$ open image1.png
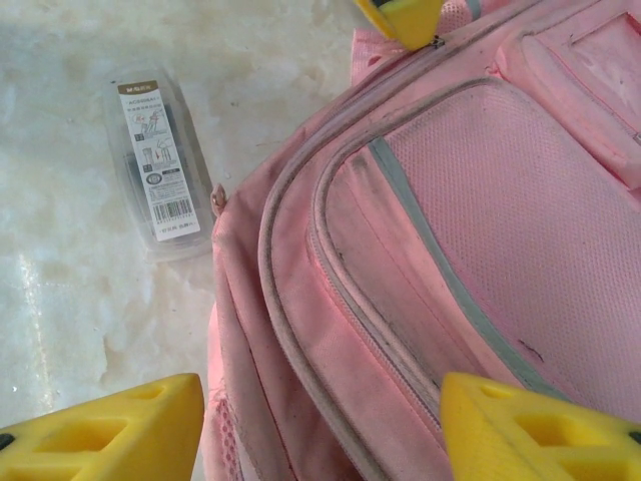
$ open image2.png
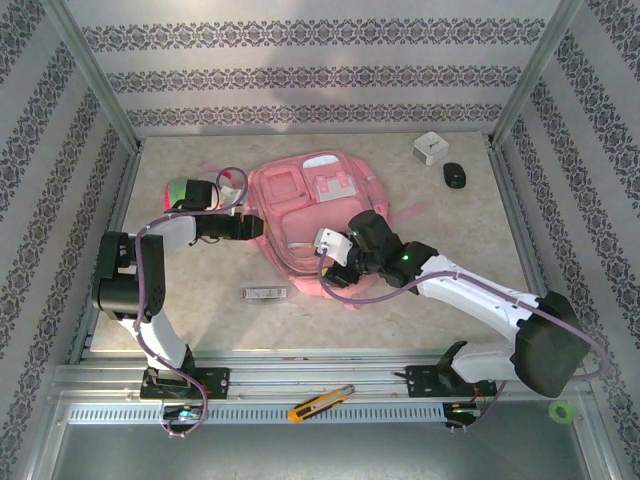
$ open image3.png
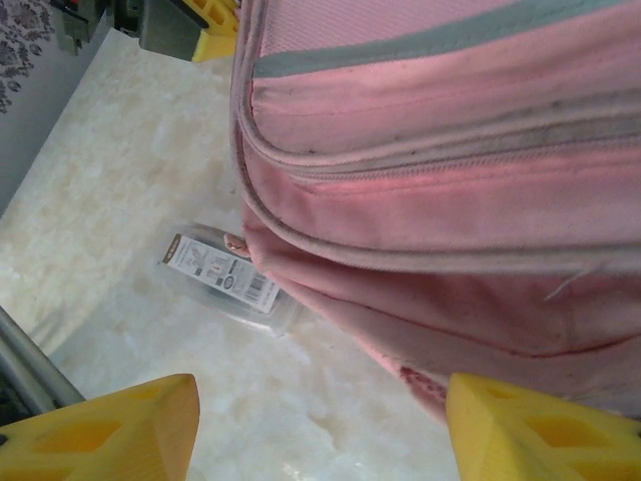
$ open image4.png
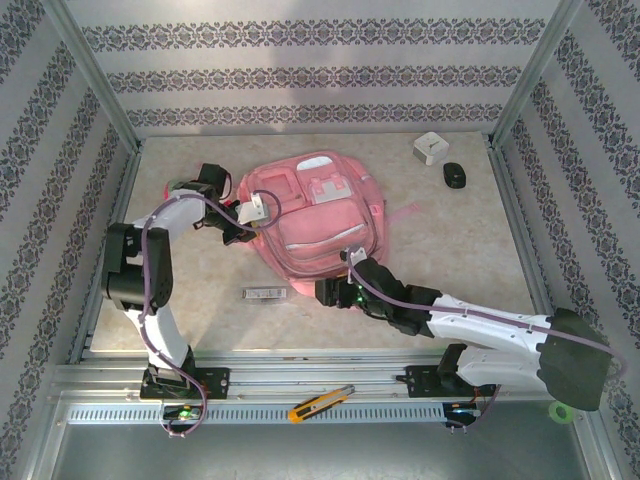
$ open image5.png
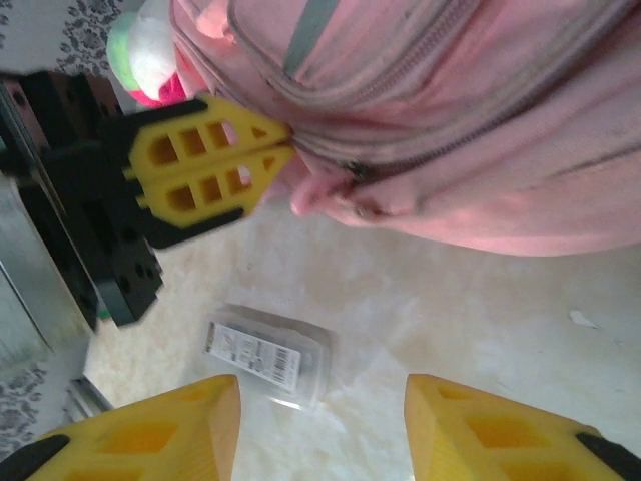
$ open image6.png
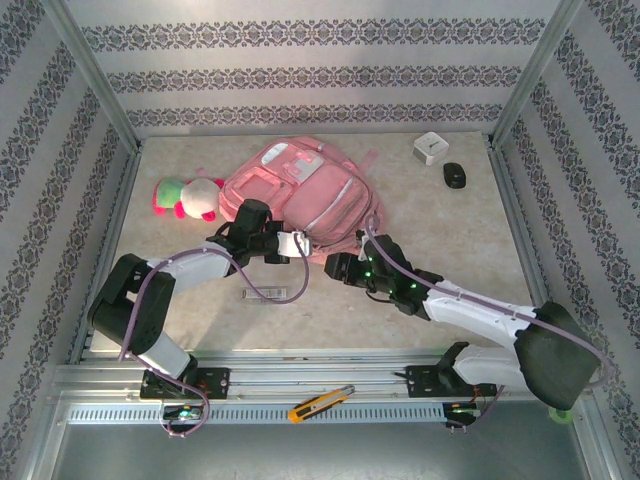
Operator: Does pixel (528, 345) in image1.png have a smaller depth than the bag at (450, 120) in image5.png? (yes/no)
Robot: no
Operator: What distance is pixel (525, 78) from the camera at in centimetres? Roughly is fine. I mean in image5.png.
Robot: 11 centimetres
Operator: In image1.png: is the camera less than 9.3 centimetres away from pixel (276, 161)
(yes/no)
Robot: no
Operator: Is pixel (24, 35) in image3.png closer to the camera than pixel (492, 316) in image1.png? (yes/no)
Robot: no
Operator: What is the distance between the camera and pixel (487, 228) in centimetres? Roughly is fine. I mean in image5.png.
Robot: 14 centimetres
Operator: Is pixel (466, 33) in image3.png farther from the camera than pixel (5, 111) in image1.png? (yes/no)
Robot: no
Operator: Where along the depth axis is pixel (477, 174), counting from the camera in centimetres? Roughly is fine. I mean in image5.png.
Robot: 11 centimetres
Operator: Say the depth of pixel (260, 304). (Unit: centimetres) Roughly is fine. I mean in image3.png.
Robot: 23 centimetres
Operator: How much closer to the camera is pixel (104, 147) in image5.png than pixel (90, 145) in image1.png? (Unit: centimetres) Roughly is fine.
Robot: 11 centimetres
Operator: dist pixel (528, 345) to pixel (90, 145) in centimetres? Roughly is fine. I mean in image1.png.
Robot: 27 centimetres
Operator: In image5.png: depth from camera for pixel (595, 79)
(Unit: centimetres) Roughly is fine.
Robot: 10 centimetres
